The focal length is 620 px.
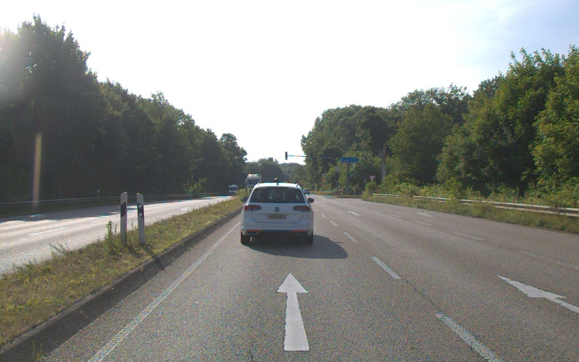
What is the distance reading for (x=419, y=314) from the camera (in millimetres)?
7248

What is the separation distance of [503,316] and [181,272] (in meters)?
5.35

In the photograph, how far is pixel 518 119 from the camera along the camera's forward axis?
3216cm

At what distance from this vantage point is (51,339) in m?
5.71

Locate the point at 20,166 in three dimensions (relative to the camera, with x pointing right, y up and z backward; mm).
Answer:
(-21901, 1087, -50790)

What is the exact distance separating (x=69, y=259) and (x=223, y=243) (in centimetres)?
538

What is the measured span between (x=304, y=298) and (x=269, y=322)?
1397mm

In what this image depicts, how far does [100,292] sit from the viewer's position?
7821 mm

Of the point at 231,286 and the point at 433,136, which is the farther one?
the point at 433,136

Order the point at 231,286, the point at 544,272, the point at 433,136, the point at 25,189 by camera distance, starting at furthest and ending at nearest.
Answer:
1. the point at 433,136
2. the point at 25,189
3. the point at 544,272
4. the point at 231,286

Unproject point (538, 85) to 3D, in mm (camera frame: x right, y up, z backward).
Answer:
(13634, 4965, -33792)

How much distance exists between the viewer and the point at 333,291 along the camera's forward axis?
28.9ft

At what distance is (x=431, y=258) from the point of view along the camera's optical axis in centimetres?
1268

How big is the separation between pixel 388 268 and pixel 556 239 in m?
8.55

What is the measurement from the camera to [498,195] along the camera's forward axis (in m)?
29.0

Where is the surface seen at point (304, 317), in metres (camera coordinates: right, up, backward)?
(0.17, -1.48, -7.05)

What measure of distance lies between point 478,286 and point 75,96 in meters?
46.5

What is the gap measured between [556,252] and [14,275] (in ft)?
37.0

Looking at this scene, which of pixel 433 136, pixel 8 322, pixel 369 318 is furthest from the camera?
pixel 433 136

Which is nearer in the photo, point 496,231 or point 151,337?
point 151,337

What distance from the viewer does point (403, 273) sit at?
1059 centimetres

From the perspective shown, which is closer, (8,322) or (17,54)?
(8,322)

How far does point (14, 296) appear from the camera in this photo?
7.23 meters
